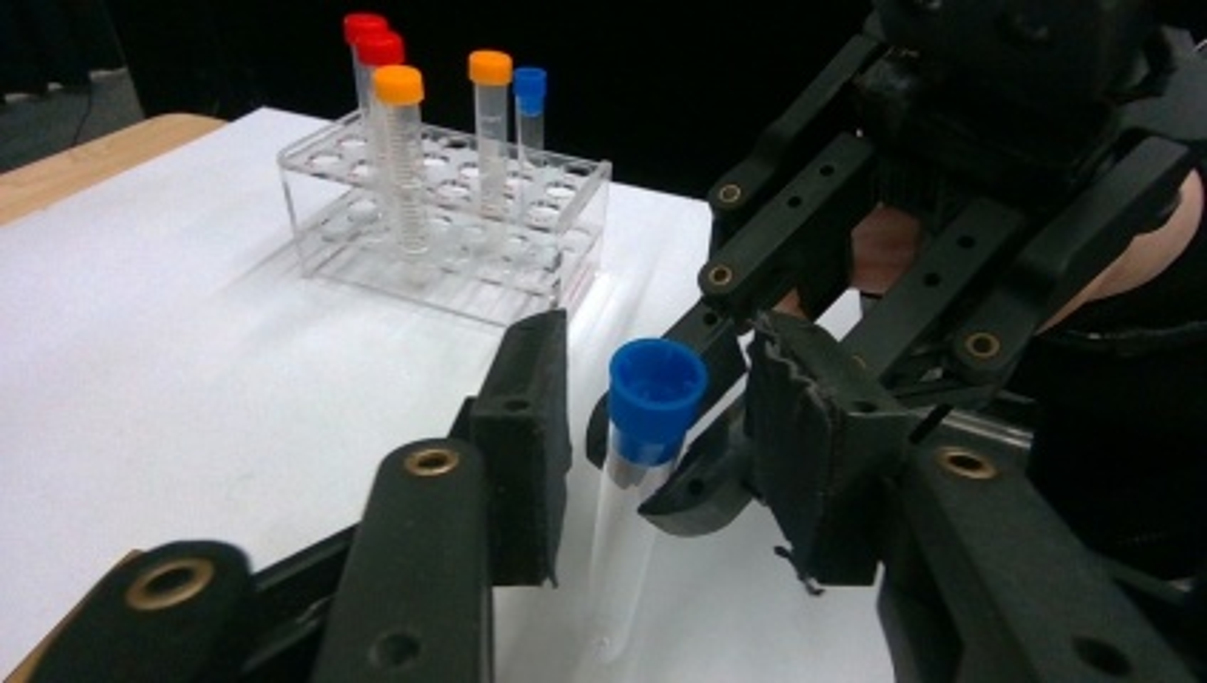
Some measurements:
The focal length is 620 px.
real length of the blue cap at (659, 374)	2 cm.
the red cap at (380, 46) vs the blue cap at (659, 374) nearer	The blue cap.
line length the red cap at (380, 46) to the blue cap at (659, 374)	26 cm.
